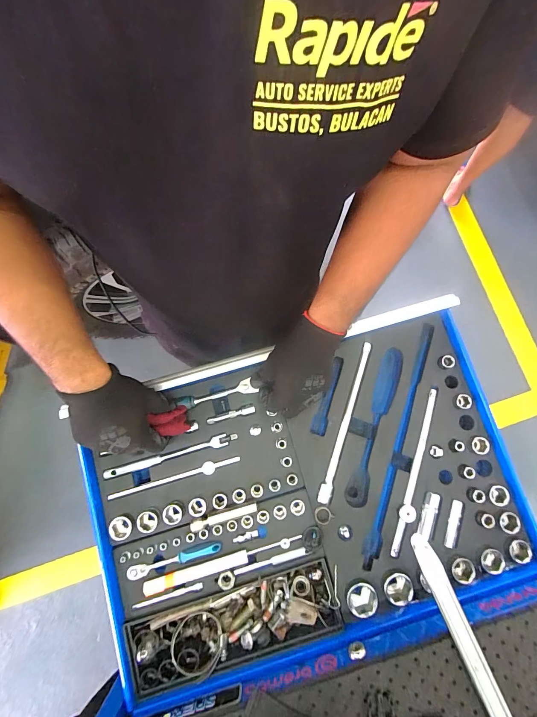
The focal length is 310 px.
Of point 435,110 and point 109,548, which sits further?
point 109,548

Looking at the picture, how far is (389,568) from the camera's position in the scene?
43.8 cm

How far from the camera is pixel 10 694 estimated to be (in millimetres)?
1181

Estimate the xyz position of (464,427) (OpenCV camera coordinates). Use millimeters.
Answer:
(298, 104, 469)

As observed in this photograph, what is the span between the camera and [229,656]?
42.3cm

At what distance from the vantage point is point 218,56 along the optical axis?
0.490 ft

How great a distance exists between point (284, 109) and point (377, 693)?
1.804ft

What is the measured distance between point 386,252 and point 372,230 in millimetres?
29

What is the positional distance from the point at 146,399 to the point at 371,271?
316mm

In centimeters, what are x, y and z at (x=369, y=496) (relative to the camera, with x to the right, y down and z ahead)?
(14.9, 20.3, 45.4)

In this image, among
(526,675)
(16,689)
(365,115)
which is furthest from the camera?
(16,689)

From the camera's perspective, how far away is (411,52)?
0.541 ft

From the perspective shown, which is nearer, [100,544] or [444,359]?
[100,544]

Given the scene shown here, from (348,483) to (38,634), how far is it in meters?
1.524

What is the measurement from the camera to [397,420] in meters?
0.472

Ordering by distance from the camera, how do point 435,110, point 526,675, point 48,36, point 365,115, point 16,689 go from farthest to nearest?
point 16,689 > point 526,675 > point 435,110 > point 365,115 > point 48,36

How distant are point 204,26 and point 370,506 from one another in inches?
20.28

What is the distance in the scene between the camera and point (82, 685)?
1178 mm

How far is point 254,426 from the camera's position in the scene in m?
0.461

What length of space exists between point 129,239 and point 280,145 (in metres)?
0.134

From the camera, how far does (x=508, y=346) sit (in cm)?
146.3

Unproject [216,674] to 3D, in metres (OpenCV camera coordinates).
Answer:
(-0.067, 0.403, 0.393)

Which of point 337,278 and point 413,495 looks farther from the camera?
point 413,495
